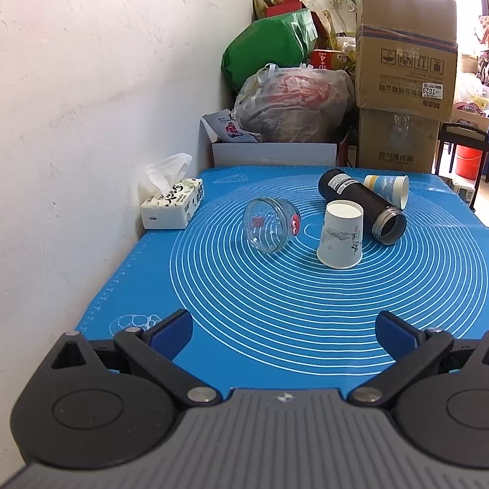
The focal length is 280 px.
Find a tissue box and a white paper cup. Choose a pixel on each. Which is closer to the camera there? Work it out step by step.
Tissue box: at (170, 211), depth ≈ 46.5 cm
White paper cup: at (340, 248), depth ≈ 37.6 cm
Depths: 37.6 < 46.5
Answer: white paper cup
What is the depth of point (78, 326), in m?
0.291
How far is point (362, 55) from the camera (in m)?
0.557
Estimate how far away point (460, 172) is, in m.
2.022
